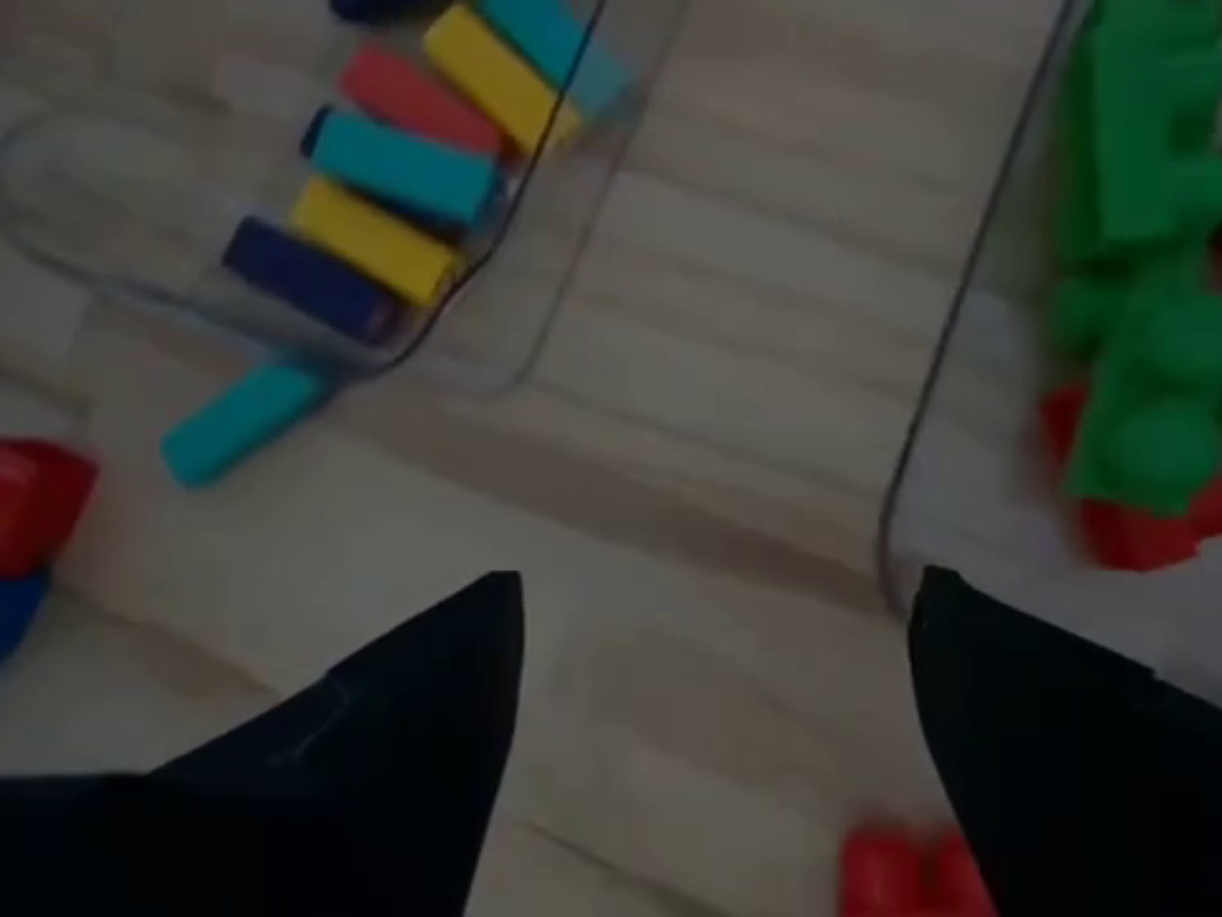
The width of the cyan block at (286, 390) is 3 centimetres.
